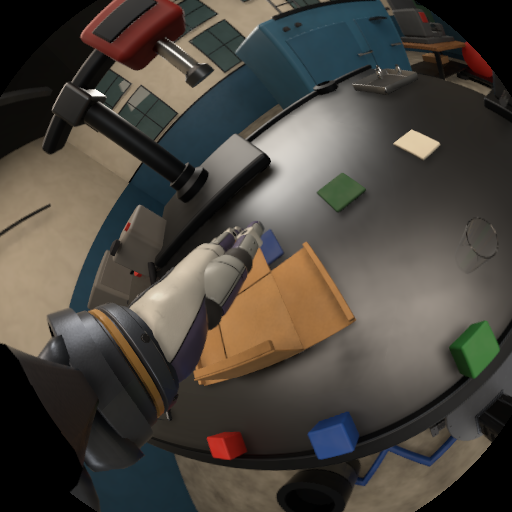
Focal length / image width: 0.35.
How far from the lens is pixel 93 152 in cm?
269.8

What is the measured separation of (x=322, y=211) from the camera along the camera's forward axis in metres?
0.341

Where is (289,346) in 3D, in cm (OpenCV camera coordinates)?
(5.3, 14.4, 26.1)

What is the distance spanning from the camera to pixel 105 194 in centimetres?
281.8

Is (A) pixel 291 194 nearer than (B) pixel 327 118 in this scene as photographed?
Yes

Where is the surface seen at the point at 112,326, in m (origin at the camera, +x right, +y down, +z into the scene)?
(-0.052, 0.026, 0.048)

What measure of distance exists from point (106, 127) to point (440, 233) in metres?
0.971

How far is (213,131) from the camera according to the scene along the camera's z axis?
3.571m

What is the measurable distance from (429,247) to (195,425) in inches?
23.66

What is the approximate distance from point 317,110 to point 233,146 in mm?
397

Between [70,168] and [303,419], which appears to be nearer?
[303,419]

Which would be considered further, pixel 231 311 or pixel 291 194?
pixel 291 194

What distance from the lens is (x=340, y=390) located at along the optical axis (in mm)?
188

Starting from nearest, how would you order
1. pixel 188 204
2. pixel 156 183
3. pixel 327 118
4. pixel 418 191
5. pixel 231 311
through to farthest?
pixel 418 191 → pixel 231 311 → pixel 327 118 → pixel 188 204 → pixel 156 183

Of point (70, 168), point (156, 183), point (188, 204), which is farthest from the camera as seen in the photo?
point (156, 183)

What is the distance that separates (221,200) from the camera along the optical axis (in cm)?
57.7

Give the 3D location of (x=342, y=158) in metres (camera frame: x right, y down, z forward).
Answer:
(0.210, -0.236, 0.361)

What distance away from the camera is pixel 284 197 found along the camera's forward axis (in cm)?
42.7

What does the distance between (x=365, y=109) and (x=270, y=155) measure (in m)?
0.381

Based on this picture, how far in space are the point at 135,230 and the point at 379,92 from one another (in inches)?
42.42

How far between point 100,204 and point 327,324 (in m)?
4.147

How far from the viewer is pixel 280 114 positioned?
0.658 m

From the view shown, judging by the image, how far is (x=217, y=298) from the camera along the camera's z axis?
0.097 m
